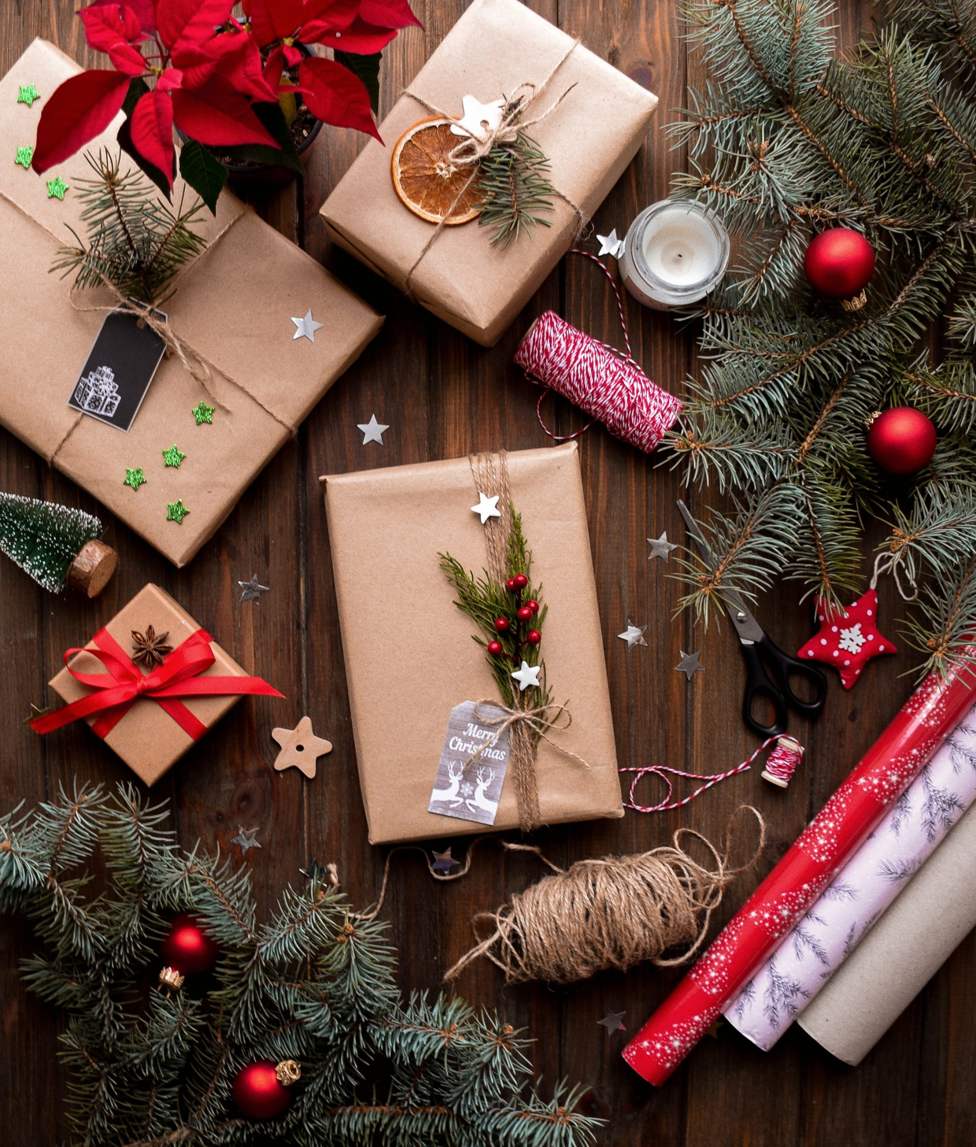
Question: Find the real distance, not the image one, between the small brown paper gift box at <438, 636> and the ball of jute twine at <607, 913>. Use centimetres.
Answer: 20.3

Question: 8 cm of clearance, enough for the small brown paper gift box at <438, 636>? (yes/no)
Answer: no

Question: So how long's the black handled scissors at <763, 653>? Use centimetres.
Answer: 16.6

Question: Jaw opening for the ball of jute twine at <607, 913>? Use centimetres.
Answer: 7.3

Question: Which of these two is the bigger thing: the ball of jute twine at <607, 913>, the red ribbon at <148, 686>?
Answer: ball of jute twine

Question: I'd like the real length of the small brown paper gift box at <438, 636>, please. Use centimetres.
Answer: 23.7

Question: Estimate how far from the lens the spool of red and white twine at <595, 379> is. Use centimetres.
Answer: 78.4

